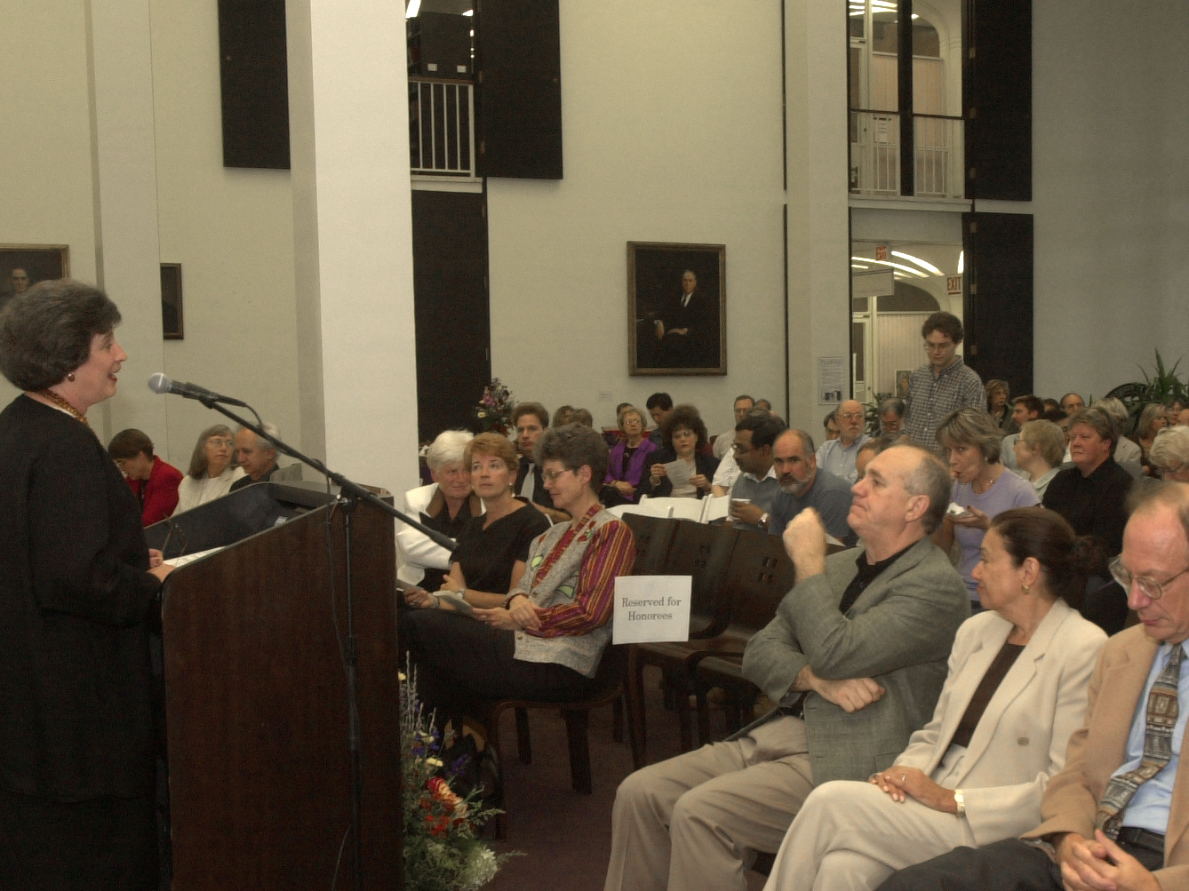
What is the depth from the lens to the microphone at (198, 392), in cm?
279.3
